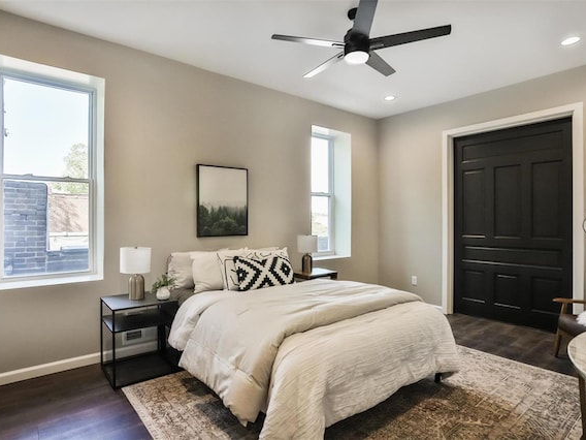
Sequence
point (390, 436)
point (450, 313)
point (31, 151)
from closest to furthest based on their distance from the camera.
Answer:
point (390, 436) → point (31, 151) → point (450, 313)

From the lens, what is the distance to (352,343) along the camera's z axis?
1.99m

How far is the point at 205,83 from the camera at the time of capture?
3.67 meters

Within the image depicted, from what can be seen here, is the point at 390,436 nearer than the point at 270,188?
Yes

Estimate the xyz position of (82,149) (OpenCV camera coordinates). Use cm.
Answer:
(-195, -65, 317)

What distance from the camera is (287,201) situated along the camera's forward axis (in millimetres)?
4417

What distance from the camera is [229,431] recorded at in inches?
81.1

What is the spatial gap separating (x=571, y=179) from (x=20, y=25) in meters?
5.34

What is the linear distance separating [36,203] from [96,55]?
1.39 m

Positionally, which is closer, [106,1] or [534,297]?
[106,1]

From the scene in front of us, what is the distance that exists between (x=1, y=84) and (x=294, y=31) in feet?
8.02

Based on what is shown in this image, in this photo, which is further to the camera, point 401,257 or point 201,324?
point 401,257

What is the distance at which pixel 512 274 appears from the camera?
169 inches

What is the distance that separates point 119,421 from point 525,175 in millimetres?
4668

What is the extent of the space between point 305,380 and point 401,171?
410cm

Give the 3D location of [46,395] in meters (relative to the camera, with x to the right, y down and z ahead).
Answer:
(-1.78, 1.27, 2.48)

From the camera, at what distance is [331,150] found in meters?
5.35

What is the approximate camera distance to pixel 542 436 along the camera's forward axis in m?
2.07

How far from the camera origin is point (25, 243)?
286 cm

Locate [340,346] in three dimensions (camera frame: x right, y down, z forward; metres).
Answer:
(0.26, 0.70, 1.93)

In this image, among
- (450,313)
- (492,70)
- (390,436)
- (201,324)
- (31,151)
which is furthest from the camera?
(450,313)

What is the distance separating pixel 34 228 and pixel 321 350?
2635 millimetres

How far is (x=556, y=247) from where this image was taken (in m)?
3.91
